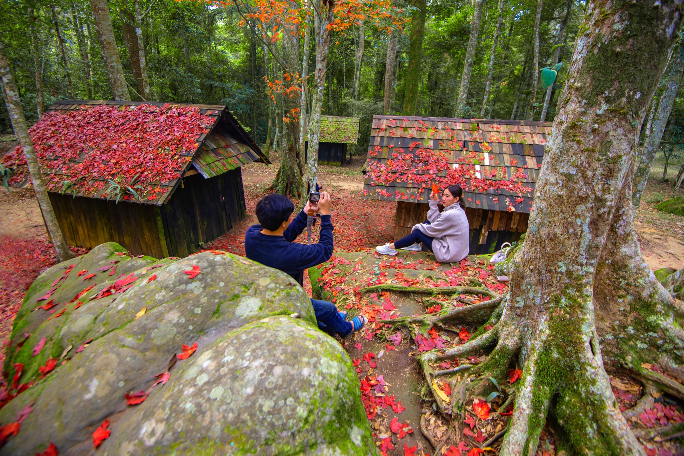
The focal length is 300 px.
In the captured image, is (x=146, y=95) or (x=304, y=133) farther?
(x=146, y=95)

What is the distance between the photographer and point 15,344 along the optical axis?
2.74 m

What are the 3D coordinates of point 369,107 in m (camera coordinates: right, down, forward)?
(2.13, -9.33, 23.36)

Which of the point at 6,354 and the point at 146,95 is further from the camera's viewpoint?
the point at 146,95

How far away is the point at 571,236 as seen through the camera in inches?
93.3

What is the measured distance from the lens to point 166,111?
8.48 metres

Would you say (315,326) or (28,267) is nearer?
(315,326)

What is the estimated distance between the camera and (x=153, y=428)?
1558 millimetres

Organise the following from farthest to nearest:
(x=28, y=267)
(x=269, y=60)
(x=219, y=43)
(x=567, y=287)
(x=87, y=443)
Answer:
(x=219, y=43)
(x=269, y=60)
(x=28, y=267)
(x=567, y=287)
(x=87, y=443)

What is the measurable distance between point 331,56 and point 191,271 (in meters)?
27.4

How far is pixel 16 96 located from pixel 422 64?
82.3 feet

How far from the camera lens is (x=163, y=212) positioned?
24.9 ft

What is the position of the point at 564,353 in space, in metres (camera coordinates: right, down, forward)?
(1.77, 1.00, 2.40)

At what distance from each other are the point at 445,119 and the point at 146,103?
878cm

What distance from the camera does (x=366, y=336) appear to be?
151 inches

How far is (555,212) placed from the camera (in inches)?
95.3

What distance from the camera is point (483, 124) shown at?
8398mm

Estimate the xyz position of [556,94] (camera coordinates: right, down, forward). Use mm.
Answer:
(16338, -10162, 23078)

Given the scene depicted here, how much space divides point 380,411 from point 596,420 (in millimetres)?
1644

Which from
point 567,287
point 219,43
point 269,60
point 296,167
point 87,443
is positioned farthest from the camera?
point 219,43

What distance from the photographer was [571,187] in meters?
2.33

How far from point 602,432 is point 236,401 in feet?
8.03

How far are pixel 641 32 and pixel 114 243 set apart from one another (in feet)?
19.2
